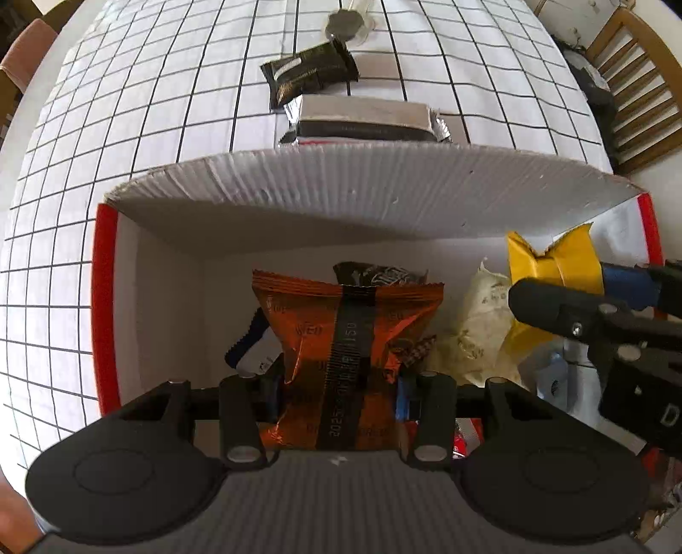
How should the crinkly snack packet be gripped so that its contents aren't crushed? Gently, with light pressure
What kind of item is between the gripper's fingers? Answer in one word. Packet
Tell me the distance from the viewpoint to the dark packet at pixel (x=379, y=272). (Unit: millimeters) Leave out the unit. 208
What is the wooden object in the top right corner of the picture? It is a wooden chair with a slatted back.
